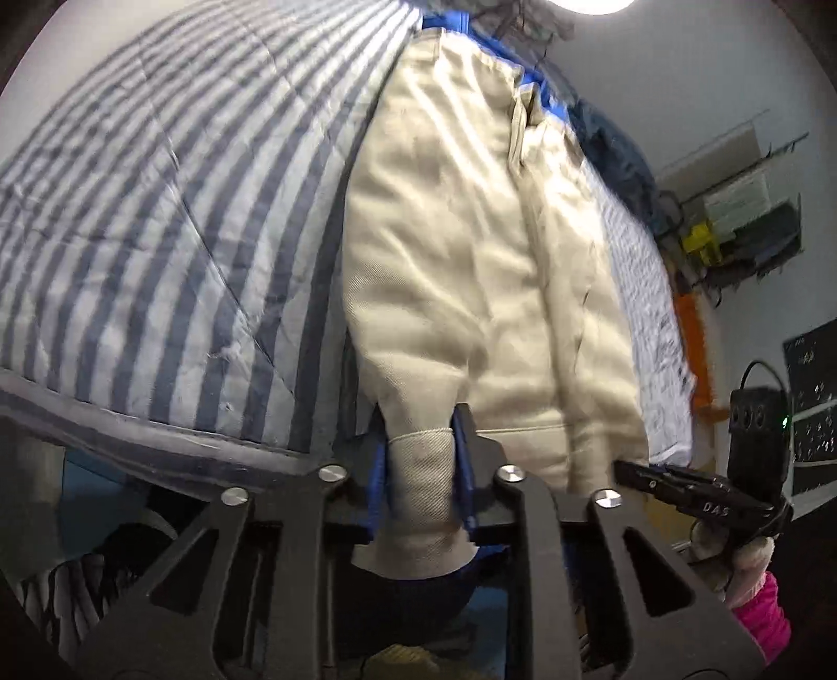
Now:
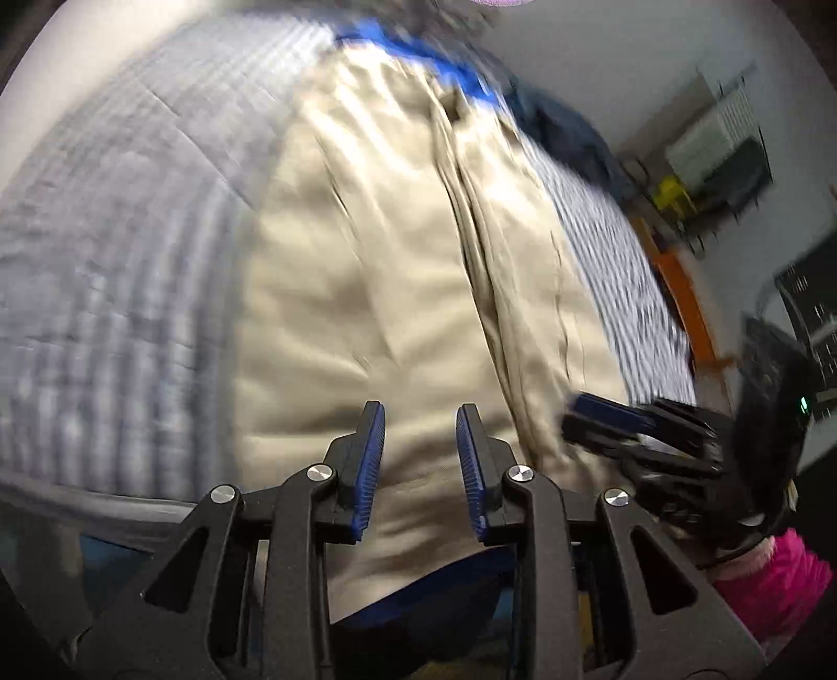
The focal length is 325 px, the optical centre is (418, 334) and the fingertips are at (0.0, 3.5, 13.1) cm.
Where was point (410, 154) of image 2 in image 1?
[491, 145]
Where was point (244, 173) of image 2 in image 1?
[337, 122]
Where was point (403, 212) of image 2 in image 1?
[485, 197]
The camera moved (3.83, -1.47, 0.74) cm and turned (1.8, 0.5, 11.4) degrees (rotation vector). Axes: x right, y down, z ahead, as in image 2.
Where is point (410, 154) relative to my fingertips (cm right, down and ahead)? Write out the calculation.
In image 1: (491, 145)
Lens distortion: too large to triangulate
Estimated depth ≈ 26.4 cm
Right of the camera ≈ -0.7 cm
Down from the camera ≈ -16.4 cm
From the fingertips = (right, down, depth) - fingertips = (-0.7, -16.4, 26.4) - (0.0, 3.5, 13.1) = (-0.7, -19.9, 13.3) cm
Is that point where the fingertips would close? no
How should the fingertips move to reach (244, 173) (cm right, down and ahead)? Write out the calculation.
In image 1: (337, 122)
Lens distortion: too large to triangulate
Estimated depth ≈ 19.0 cm
Right of the camera ≈ -12.6 cm
Down from the camera ≈ -11.7 cm
From the fingertips = (right, down, depth) - fingertips = (-12.6, -11.7, 19.0) - (0.0, 3.5, 13.1) = (-12.6, -15.2, 5.9) cm
Is that point where the fingertips would close? no
